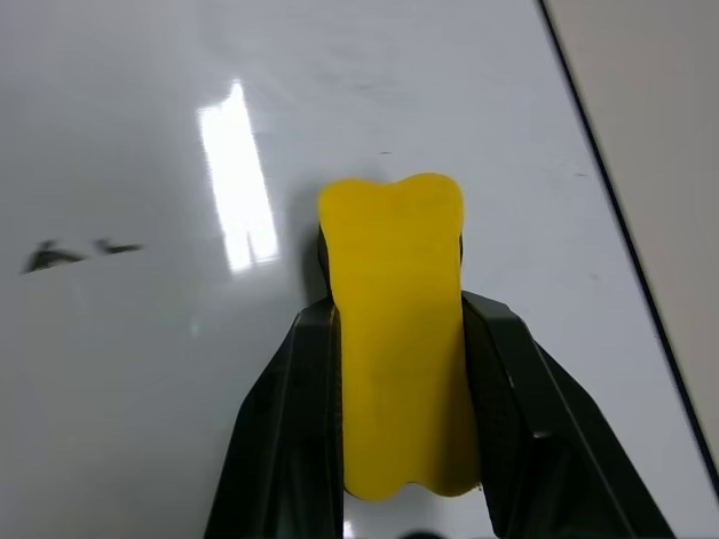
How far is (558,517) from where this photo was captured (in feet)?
0.212

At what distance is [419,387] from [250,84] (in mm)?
82

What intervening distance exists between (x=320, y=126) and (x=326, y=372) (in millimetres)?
70

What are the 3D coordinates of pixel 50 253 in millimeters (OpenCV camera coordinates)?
(-62, -3, 89)

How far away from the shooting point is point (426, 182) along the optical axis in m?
0.098

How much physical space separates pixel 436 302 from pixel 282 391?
0.035m

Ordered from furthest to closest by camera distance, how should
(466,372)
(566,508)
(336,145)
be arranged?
(336,145), (466,372), (566,508)

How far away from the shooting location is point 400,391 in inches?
3.27

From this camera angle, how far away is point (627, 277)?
139 mm

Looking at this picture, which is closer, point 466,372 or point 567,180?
point 466,372

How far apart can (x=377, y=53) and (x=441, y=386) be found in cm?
9.1

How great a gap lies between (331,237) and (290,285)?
23 mm

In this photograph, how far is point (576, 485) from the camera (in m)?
0.061

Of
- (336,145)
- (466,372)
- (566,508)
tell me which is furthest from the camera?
(336,145)

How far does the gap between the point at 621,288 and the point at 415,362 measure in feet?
0.288

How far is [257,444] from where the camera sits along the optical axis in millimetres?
62

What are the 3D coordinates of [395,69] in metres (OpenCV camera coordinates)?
(0.010, -0.056, 0.126)

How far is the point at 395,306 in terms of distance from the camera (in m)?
0.087

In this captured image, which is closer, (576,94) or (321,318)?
(321,318)

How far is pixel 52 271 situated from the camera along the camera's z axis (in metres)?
0.089

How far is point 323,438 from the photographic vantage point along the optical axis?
6.1cm

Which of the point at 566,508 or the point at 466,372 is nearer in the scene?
the point at 566,508

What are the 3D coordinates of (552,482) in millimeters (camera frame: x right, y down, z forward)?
(27, 30, 63)
